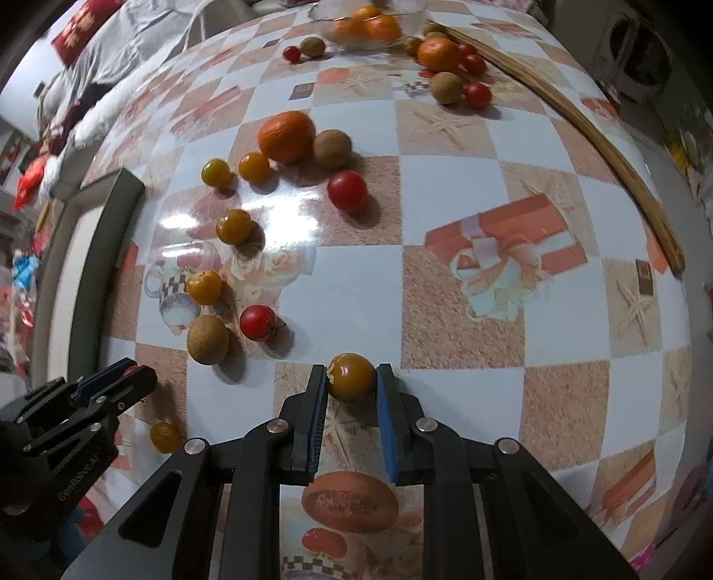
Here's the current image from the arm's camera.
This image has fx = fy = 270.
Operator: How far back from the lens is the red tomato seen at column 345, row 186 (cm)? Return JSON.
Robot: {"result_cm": 13.4}
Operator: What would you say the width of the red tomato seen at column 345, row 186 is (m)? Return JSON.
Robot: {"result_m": 0.020}
